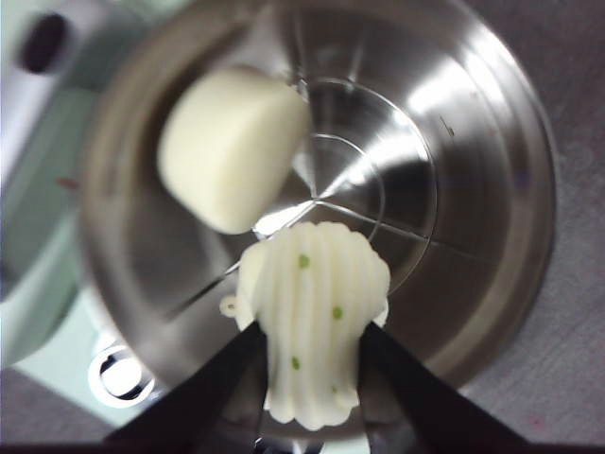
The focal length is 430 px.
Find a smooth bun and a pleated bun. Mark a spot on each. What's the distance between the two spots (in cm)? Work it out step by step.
Smooth bun: at (232, 146), depth ≈ 14.8 cm
Pleated bun: at (311, 311), depth ≈ 10.6 cm
Gap across the image ≈ 5.6 cm
Depth gap = 14.8 - 10.6 = 4.2 cm
Straight-line distance = √(gap across the image² + depth gap²) = √(5.6² + 4.2²) = 7.0 cm
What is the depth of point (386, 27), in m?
0.14
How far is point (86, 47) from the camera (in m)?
0.16
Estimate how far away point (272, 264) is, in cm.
11.4
